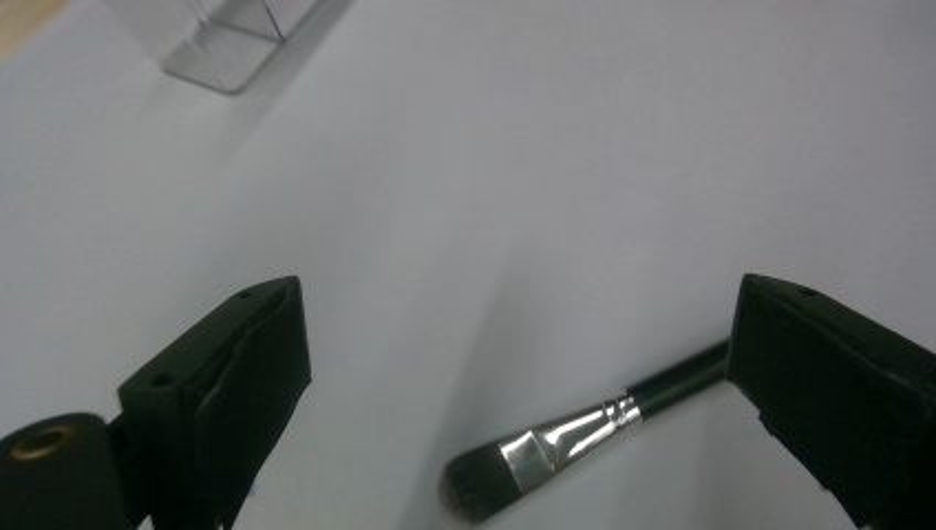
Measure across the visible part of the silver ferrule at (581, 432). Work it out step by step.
Physical size ≈ 4.7 cm
Edges: (511, 467), (636, 405)
Size in pixels = √((636 − 511)² + (467 − 405)²) = 140 px
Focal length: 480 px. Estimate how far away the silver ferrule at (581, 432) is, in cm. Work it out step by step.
Distance from the camera = focal length × physical size ÷ size in pixels = 480 × 4.7 ÷ 140 = 16.1 cm
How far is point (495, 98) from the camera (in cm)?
23.0
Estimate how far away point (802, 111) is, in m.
0.212
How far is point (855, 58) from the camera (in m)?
0.222
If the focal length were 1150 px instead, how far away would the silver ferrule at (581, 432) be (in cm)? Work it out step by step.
Distance from the camera = focal length × physical size ÷ size in pixels = 1150 × 4.7 ÷ 140 = 38.6 cm
